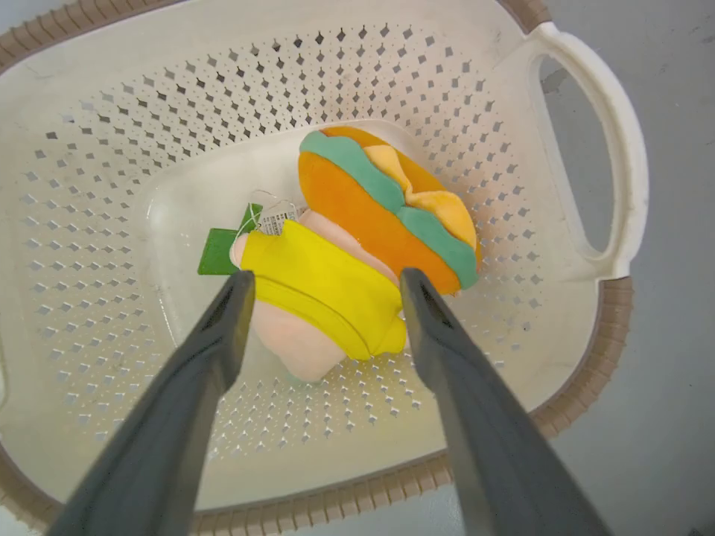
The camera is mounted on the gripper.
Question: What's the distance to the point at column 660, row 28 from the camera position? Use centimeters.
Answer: Roughly 35.4 centimeters from the viewpoint.

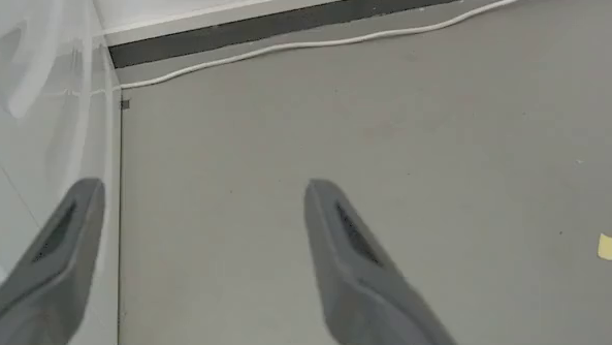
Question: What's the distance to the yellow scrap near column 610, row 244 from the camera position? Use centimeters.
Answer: Roughly 58.1 centimeters from the viewpoint.

